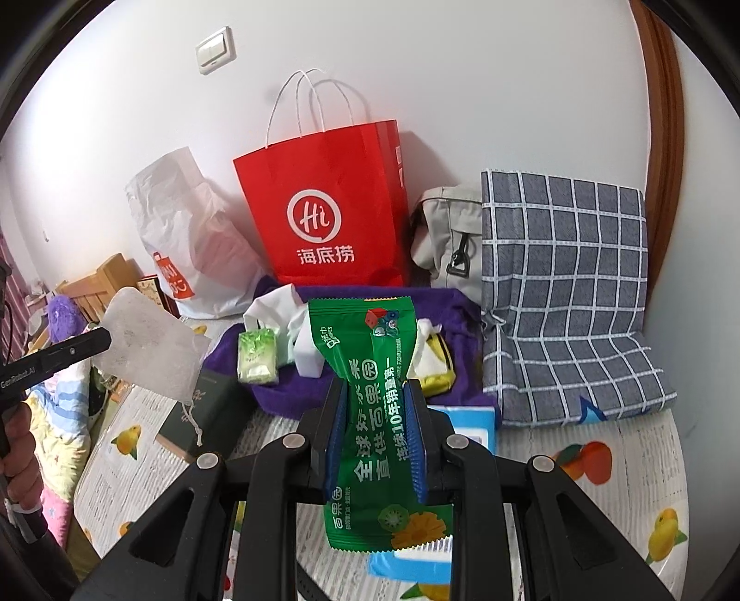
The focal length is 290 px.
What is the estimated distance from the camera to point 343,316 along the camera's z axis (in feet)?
0.447

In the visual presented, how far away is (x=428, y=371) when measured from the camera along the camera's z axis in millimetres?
284

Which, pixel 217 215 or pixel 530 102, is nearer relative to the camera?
pixel 530 102

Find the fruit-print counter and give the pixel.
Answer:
[601, 467]

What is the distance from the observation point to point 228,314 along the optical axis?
483 millimetres

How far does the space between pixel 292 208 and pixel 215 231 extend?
0.504 feet

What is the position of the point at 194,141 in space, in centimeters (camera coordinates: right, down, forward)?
(-38.8, -37.1, 43.4)

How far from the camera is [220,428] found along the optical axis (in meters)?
0.271

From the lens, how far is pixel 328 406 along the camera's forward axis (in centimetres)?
9.7

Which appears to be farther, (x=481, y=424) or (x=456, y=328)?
(x=456, y=328)

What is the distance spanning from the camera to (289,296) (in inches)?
15.96

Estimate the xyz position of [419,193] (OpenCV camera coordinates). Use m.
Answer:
(0.073, -0.206, 0.450)

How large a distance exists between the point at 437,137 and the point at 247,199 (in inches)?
12.46

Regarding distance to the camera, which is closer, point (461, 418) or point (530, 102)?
point (461, 418)

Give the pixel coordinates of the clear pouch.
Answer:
(148,347)

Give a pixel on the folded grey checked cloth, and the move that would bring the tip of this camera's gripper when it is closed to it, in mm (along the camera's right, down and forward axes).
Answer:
[564,296], offset (240, -59, 177)

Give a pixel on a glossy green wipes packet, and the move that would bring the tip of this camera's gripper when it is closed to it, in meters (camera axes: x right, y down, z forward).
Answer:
(370, 416), offset (-0.003, 0.006, -0.015)

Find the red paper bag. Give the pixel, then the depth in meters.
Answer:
[324, 208], 0.375 meters

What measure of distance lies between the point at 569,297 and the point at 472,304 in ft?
0.449

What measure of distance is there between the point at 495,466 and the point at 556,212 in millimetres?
322

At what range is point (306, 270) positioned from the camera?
1.498ft

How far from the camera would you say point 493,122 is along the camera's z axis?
34.5 centimetres
